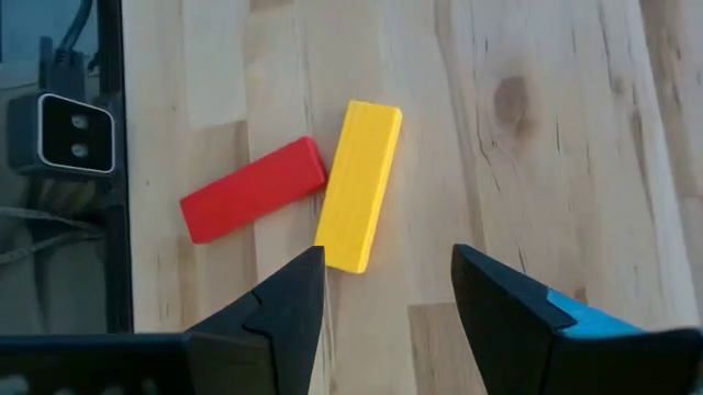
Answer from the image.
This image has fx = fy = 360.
The width across the yellow block near (357, 181) works out to 0.031m.
A gripper closing on the red block near (283, 177) needs an opening of about 0.031m.
Judging from the image, the yellow block near (357, 181) is about 0.090m long.
